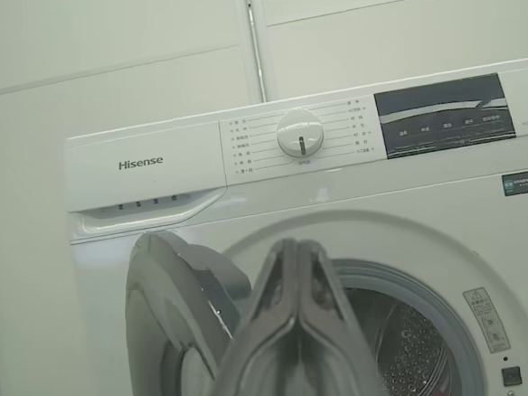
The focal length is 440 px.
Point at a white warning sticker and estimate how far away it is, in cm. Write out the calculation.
Position in the image: (483, 309)
Edges: (474, 289), (502, 350)
Span in the image = √((502 - 474)² + (350 - 289)²) = 67 px
Physical span ≈ 7.5 cm
Distance from the camera = focal length · physical span / span in the image = 440 · 7.5 / 67 = 49.3 cm
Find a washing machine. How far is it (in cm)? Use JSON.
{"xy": [402, 171], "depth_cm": 48.3}
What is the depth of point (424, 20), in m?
1.087
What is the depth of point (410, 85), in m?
0.501
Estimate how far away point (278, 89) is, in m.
1.119
